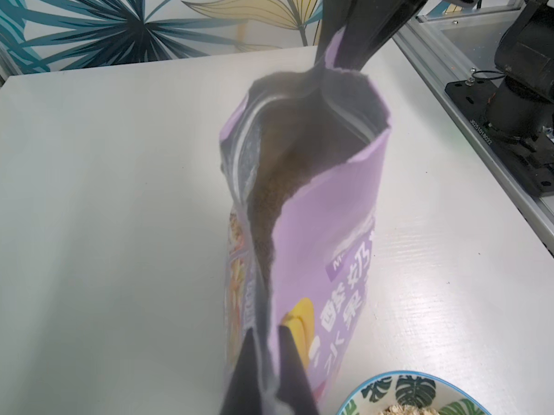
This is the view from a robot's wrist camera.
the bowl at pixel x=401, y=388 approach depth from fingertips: 5.9cm.
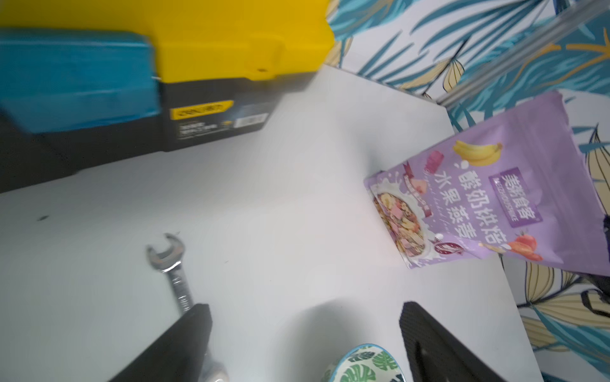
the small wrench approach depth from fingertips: 9.3cm.
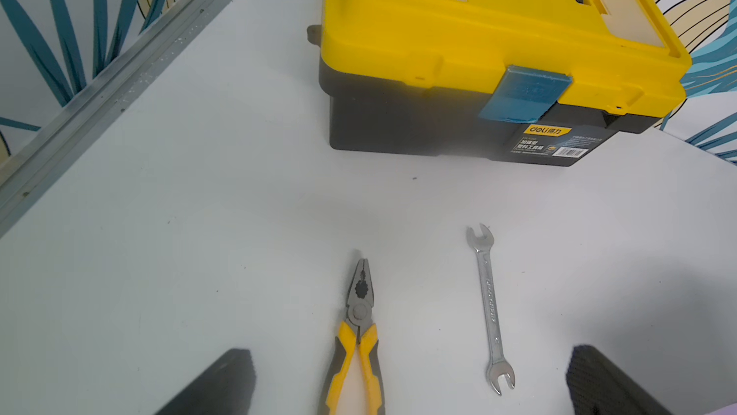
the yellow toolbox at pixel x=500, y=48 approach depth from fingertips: 21.2cm.
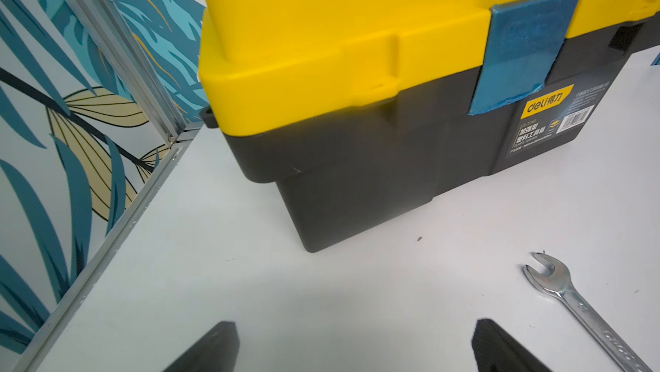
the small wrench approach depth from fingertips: 7.0cm.
